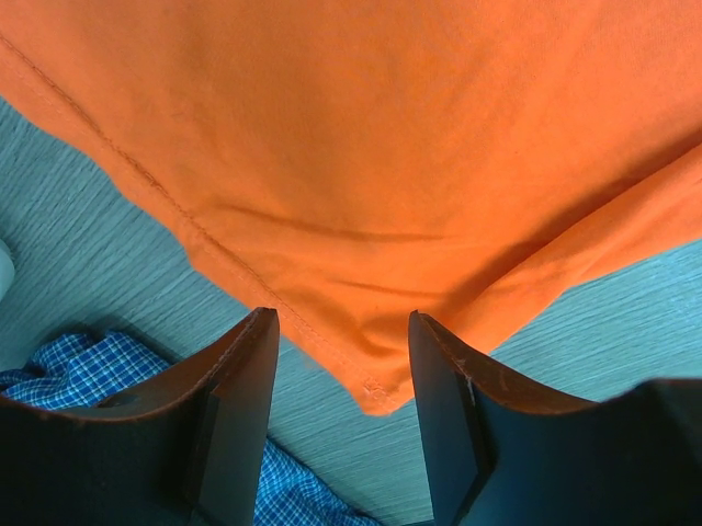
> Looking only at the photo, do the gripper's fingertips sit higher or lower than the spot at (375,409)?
The gripper's fingertips are higher in the photo.
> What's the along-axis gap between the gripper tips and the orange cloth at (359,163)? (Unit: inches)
About 1.9 inches.
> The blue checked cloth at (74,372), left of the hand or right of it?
left
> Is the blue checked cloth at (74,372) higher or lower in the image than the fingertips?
In the image, the blue checked cloth at (74,372) appears lower than the fingertips.
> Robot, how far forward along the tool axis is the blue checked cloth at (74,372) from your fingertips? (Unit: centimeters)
Looks like 1.5 centimeters.
